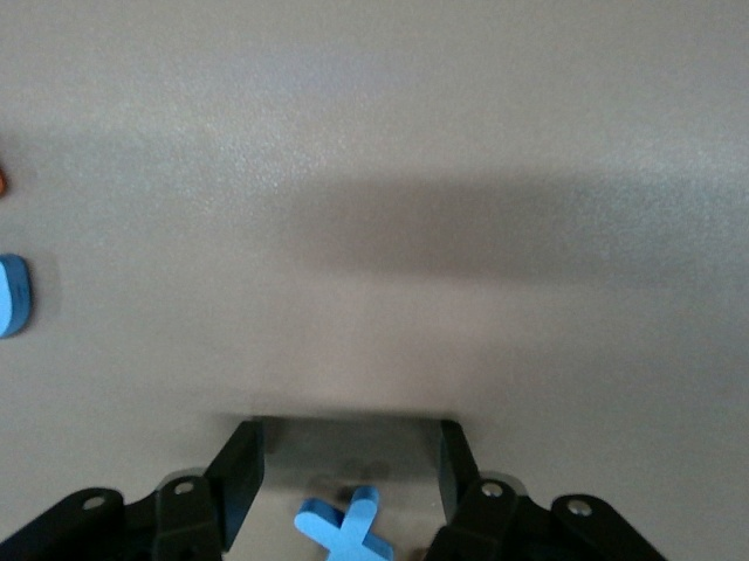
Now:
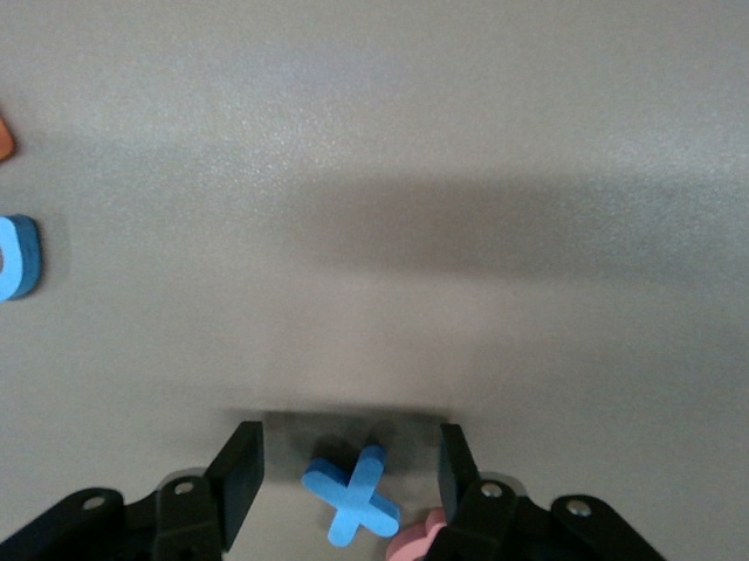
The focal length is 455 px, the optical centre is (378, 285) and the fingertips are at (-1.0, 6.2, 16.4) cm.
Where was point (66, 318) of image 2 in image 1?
[60, 344]
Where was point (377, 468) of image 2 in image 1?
[371, 510]
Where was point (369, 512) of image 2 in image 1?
[362, 552]
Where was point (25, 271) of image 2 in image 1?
[14, 312]
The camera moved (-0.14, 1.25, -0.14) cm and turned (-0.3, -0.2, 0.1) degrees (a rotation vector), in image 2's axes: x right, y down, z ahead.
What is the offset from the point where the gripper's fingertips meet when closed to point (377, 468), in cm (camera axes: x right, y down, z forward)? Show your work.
Match in image 1: (371, 510)
Lens distortion: small
With the camera's turn undone = (371, 510) rotated by (0.3, 0.2, -0.1) degrees = (373, 507)
Parallax in y = 507 - 468 = 39 px
Pixels from centre = 507 - 285 = 222 px
Depth = (focal length * move down - pixels from centre * move ahead) / parallax = (455 * 1.25 - 222 * (-0.14)) / 39 = (568.75 - (-31.08)) / 39 = 599.83 / 39 = 15.4 cm
Right of the camera = (x - centre x) * depth / focal length = (377 - 378) * 15.4 / 455 = 0.0 cm
Down from the camera = (y - centre y) * depth / focal length = (468 - 285) * 15.4 / 455 = 6.2 cm
Offset = (right, down, depth) - fingertips = (0.0, 6.2, 15.4) - (-1.0, 6.2, 16.4) = (1.0, 0.0, -1.0) cm
Between the fingers? yes
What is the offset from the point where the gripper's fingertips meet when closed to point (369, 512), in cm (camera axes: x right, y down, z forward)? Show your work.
Match in image 1: (362, 552)
Lens distortion: small
With the camera's turn undone = (362, 552) rotated by (0.3, 0.2, -0.1) degrees = (364, 549)
Parallax in y = 549 - 512 = 37 px
Pixels from centre = 549 - 285 = 264 px
Depth = (focal length * move down - pixels from centre * move ahead) / parallax = (455 * 1.25 - 264 * (-0.14)) / 37 = (568.75 - (-36.96)) / 37 = 605.71 / 37 = 16.4 cm
Right of the camera = (x - centre x) * depth / focal length = (369 - 378) * 16.4 / 455 = -0.3 cm
Down from the camera = (y - centre y) * depth / focal length = (512 - 285) * 16.4 / 455 = 8.2 cm
Offset = (right, down, depth) - fingertips = (-0.3, 8.2, 16.4) - (-1.0, 6.2, 16.4) = (0.7, 2.0, 0.0) cm
Between the fingers? no
